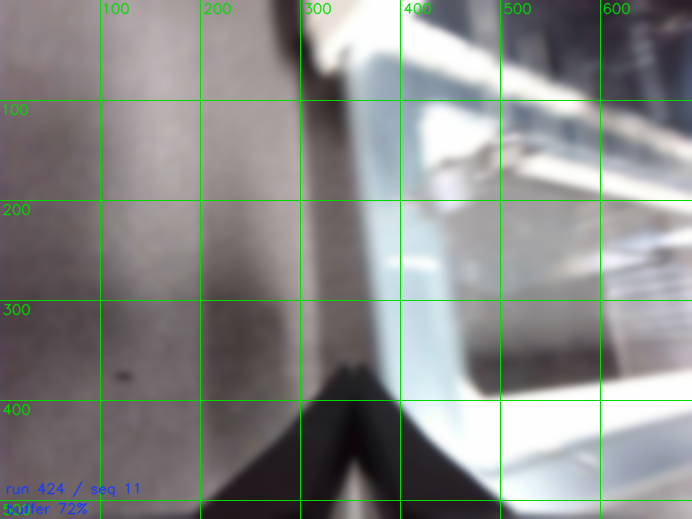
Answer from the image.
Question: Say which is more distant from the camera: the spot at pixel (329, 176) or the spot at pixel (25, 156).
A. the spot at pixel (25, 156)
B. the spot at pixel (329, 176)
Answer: B

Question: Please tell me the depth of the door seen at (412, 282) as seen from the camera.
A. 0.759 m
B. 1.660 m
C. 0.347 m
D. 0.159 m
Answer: D

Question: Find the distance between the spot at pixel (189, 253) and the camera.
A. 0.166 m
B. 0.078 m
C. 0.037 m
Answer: A

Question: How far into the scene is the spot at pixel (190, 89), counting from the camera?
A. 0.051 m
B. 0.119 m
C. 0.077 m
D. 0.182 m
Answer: D

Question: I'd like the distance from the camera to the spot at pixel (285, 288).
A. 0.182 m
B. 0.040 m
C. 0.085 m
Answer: A

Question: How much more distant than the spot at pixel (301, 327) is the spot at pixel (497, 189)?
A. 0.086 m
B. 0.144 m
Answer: A

